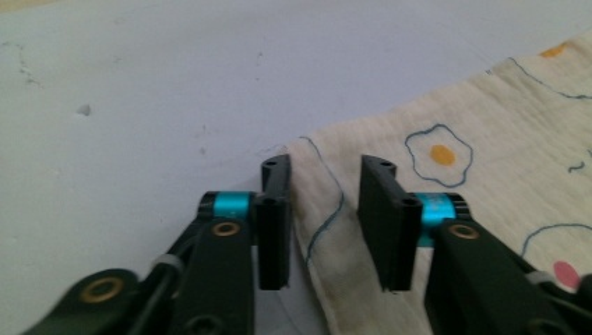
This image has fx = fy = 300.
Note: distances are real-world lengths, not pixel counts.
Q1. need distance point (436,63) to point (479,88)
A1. 1.0 in

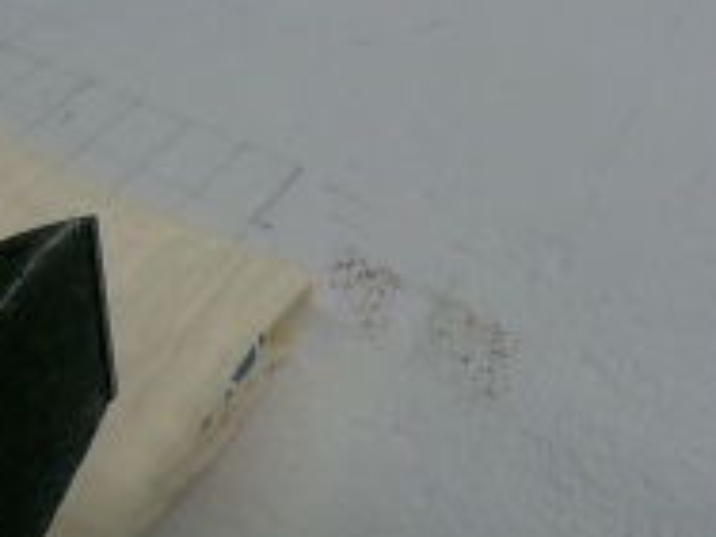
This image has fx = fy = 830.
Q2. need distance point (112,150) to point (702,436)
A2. 6.7 in

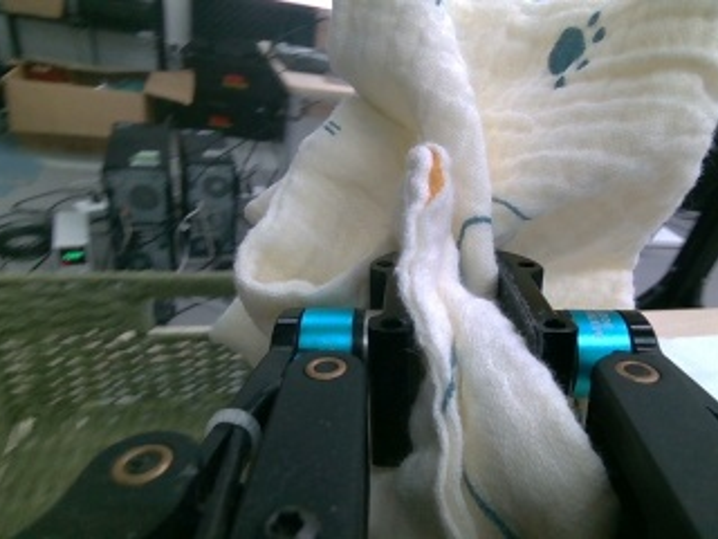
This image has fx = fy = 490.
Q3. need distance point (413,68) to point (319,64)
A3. 59.8 in

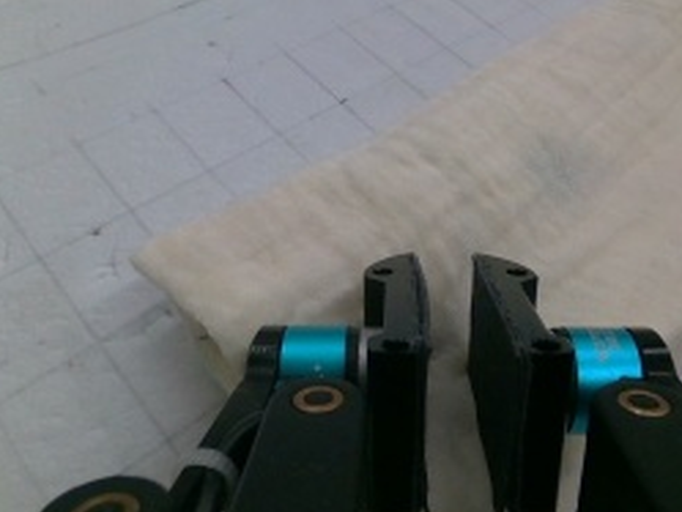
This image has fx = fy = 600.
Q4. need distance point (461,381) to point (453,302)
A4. 0.6 in

